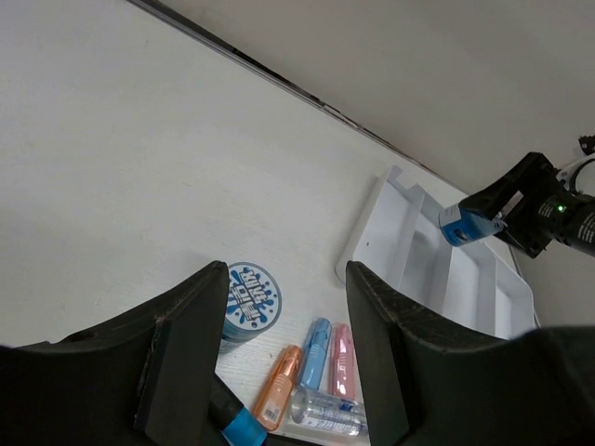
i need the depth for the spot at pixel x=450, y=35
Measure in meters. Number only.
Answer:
0.581
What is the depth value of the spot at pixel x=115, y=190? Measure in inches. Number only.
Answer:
14.2
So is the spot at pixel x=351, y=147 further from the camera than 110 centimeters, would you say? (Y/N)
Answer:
N.
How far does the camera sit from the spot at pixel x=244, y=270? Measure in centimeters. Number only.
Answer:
31.8
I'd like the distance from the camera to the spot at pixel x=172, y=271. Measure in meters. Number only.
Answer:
0.353
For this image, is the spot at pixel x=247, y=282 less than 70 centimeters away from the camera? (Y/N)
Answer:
Y.
